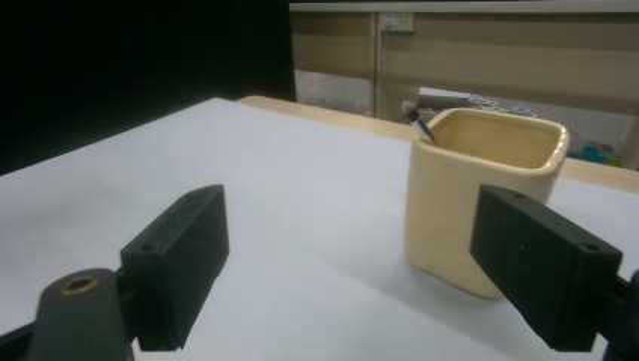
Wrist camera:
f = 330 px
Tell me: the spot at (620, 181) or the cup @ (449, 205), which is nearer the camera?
That's the cup @ (449, 205).
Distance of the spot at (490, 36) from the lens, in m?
The camera is 1.321 m from the spot at (490, 36).
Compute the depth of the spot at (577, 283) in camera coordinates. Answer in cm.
Estimated at 6.4 cm.
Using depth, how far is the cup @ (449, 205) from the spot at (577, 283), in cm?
Roughly 14.6 cm in a straight line.
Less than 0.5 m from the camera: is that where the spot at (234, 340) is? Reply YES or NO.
YES.
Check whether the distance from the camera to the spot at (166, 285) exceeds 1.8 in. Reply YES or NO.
YES.
